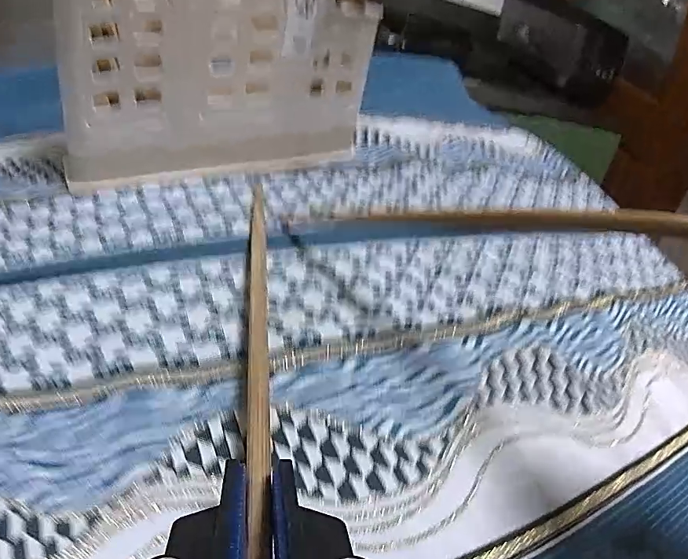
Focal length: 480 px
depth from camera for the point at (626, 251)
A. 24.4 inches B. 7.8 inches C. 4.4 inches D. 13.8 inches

D.

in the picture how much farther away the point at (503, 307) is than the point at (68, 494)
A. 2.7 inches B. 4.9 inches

B.

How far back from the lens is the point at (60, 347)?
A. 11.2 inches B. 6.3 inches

B.

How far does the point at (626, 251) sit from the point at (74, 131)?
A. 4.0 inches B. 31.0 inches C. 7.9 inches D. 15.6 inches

D.

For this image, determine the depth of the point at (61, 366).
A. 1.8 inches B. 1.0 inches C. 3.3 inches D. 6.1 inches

D.

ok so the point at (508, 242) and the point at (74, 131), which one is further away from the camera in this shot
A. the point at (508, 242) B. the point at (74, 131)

A.

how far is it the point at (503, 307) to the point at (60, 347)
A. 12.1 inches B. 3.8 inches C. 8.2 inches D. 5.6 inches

C.

